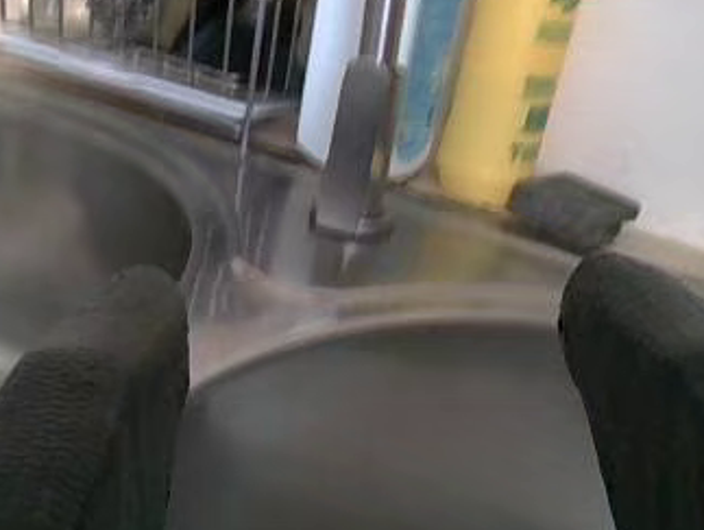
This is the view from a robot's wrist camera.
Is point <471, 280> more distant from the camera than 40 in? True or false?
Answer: false
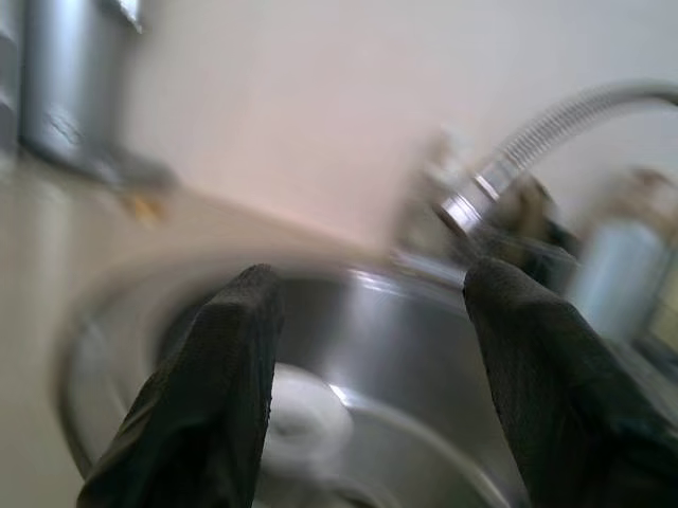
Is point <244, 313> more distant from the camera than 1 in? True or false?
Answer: true
